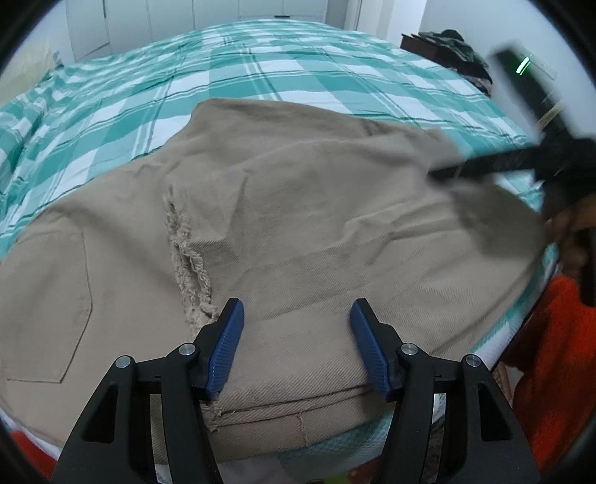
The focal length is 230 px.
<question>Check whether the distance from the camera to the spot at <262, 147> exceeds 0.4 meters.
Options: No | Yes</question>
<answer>No</answer>
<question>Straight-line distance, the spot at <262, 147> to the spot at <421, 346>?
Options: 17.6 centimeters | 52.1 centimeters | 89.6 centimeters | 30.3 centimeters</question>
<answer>17.6 centimeters</answer>
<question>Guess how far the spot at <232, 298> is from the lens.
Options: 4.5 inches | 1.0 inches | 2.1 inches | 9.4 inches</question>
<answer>4.5 inches</answer>
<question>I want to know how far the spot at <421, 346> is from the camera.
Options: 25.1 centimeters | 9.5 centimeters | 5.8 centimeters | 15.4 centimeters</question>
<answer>9.5 centimeters</answer>
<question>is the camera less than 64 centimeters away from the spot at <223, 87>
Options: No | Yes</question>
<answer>Yes</answer>
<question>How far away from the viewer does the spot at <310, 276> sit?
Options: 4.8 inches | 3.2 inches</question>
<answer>4.8 inches</answer>
